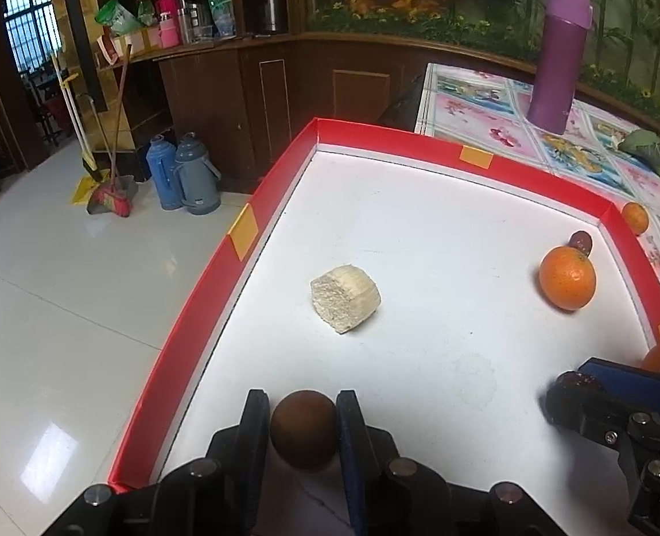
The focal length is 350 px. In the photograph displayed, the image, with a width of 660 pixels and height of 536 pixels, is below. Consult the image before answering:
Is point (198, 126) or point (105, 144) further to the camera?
point (105, 144)

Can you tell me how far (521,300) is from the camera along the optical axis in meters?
0.171

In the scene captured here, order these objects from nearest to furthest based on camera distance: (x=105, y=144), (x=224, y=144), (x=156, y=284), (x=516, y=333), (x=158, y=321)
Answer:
(x=516, y=333), (x=158, y=321), (x=156, y=284), (x=224, y=144), (x=105, y=144)

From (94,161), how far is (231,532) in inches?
91.74

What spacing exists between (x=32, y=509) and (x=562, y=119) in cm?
156.2

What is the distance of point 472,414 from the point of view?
12.6cm

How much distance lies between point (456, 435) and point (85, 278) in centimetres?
162.0

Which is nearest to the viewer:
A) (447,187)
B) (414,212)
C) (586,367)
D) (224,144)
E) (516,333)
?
(586,367)

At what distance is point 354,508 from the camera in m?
0.070

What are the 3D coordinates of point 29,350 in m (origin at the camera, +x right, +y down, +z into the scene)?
(-1.199, 0.293, 1.010)

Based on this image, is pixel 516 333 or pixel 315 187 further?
pixel 315 187

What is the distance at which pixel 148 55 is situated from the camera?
49.22 inches

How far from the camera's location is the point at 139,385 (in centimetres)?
94.9

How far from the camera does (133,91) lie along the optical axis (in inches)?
60.28

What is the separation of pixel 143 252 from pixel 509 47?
1.742 meters

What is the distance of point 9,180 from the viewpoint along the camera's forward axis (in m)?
2.308

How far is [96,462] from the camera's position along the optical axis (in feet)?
2.457

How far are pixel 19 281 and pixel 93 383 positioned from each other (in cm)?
93.9

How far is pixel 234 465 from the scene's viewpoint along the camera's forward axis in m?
0.074

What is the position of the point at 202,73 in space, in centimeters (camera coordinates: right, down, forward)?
(-50.5, -83.0, 125.6)

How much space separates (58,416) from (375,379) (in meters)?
1.222

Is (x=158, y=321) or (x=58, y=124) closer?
(x=158, y=321)

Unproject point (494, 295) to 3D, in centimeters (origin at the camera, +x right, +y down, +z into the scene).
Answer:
(8.7, 1.3, 17.2)
